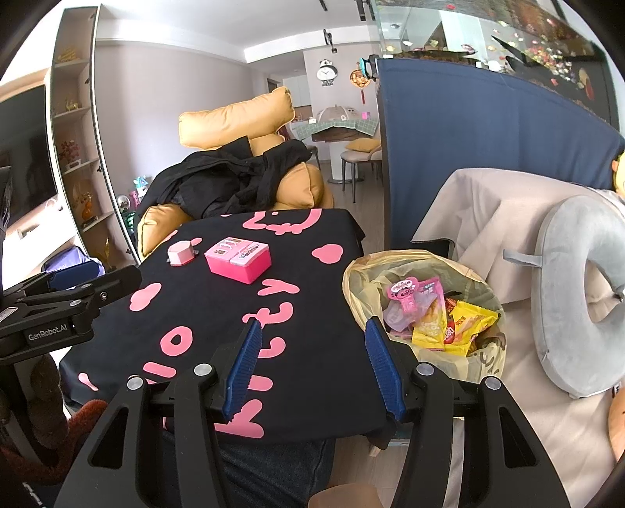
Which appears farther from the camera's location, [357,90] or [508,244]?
[357,90]

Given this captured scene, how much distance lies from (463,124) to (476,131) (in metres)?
0.039

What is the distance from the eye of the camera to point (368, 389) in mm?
235

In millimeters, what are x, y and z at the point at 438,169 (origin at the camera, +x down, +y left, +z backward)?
(-222, -298, -488)

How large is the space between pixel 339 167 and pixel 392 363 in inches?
118.40

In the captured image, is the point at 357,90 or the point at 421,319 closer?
the point at 421,319

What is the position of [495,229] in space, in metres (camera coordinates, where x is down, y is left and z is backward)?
(-0.051, -0.275, -0.287)

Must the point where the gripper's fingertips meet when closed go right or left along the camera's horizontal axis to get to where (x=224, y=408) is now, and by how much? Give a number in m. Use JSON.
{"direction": "left", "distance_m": 0.028}

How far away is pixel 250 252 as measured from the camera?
0.419 meters

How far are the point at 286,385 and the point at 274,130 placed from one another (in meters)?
1.239

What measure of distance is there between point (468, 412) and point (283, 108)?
1.325 metres

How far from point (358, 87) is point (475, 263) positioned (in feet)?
14.441

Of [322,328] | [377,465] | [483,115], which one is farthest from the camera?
[377,465]

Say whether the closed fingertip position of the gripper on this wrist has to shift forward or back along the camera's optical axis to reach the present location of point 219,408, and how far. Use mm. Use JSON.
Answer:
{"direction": "back", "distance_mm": 70}

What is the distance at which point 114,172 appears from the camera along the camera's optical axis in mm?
1544

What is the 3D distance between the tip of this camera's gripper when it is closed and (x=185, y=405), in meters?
0.084

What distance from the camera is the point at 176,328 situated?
0.329 metres

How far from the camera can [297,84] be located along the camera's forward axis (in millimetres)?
4544

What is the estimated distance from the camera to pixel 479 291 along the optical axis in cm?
32.7

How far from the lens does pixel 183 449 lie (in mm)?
40

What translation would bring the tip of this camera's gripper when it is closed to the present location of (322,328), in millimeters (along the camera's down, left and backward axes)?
(52, -11, -191)

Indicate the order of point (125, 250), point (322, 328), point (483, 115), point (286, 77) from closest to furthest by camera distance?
point (322, 328) → point (483, 115) → point (125, 250) → point (286, 77)

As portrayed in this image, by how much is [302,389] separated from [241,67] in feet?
16.299

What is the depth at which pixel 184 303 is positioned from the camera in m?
0.382

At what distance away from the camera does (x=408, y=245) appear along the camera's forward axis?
616 mm

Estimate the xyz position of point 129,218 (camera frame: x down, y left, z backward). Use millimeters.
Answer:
(-396, 1620, -1657)

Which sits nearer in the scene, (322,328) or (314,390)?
(314,390)
